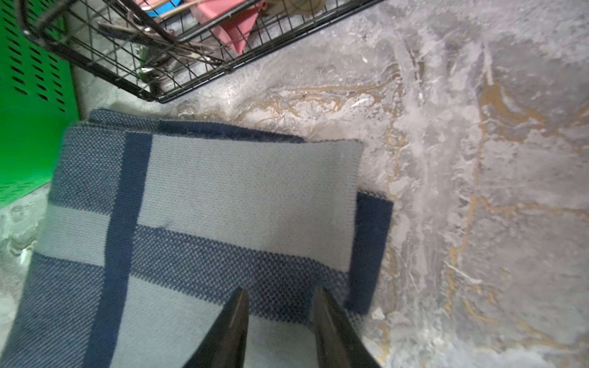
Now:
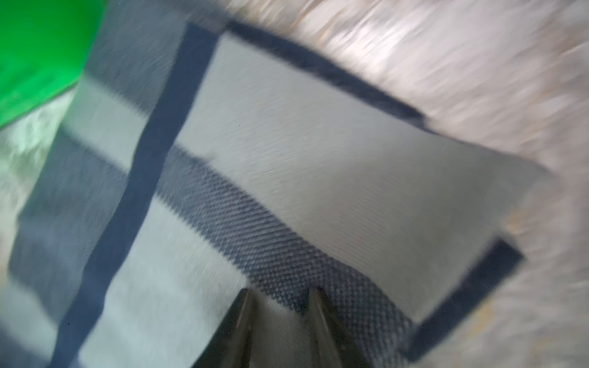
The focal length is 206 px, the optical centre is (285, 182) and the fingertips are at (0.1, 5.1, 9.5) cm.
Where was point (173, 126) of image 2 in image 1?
[132, 212]
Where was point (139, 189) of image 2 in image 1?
[116, 274]
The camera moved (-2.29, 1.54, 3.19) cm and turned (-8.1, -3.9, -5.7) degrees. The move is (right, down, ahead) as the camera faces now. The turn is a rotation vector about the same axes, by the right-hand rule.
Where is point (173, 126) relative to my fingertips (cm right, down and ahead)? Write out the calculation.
Same point in image 1: (132, 212)
Lens distortion: small, but non-square pixels can throw off triangulation
Estimated depth ≈ 10.5 cm
Right of the camera ≈ -5.7 cm
Down from the camera ≈ -2.6 cm
From the fingertips = (right, down, depth) − fingertips = (-5.7, -2.6, 10.5) − (0.1, 5.1, 9.5) = (-5.8, -7.7, 1.0) cm
Between the fingers? no
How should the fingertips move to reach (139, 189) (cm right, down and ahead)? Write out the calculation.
Same point in image 1: (116, 274)
Lens distortion: small, but non-square pixels can throw off triangulation
Estimated depth ≈ 10.8 cm
Right of the camera = (x − centre x) × depth / focal length = (139 − 285) × 10.8 / 206 = -7.7 cm
Down from the camera = (y − centre y) × depth / focal length = (189 − 182) × 10.8 / 206 = 0.4 cm
From the fingertips = (right, down, depth) − fingertips = (-7.7, 0.4, 10.8) − (0.1, 5.1, 9.5) = (-7.8, -4.7, 1.3) cm
Between the fingers? no
